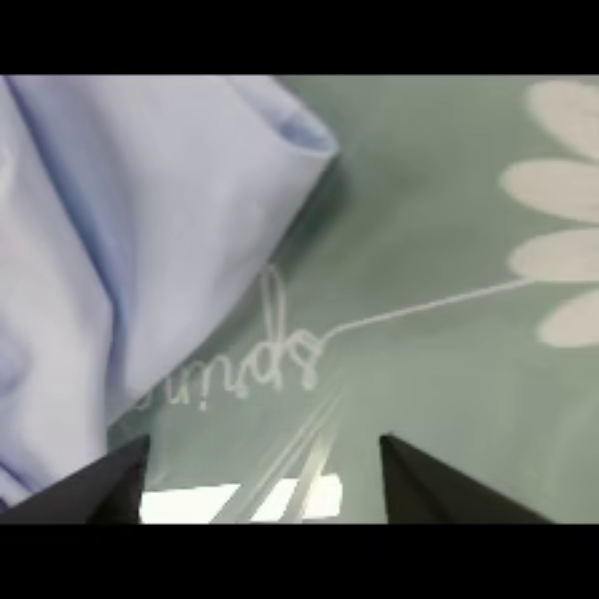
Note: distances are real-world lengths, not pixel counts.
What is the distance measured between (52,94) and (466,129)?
0.147 meters

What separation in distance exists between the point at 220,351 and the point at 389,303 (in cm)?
7.2

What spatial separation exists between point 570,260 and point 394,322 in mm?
55

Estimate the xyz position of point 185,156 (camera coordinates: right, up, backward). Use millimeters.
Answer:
(-25, 60, -209)

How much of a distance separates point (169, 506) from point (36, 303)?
0.112m

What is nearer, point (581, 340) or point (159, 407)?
point (581, 340)

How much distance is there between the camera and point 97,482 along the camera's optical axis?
15.4 cm

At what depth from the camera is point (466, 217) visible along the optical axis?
178 mm

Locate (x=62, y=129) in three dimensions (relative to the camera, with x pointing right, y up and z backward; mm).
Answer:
(-73, 76, -228)

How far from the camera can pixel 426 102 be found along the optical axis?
0.560 feet

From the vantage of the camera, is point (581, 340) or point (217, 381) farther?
point (217, 381)

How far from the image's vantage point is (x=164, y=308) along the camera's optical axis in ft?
0.788

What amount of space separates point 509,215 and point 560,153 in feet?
0.065

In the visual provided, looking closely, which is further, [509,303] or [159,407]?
[159,407]

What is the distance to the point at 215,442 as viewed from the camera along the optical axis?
0.855 ft

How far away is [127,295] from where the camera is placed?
0.247 meters

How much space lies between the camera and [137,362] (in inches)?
10.05

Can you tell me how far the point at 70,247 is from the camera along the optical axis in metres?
0.247

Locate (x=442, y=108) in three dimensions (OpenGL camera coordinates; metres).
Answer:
(0.050, 0.062, -0.170)

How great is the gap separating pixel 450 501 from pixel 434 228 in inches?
3.19

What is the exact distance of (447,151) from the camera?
173 mm
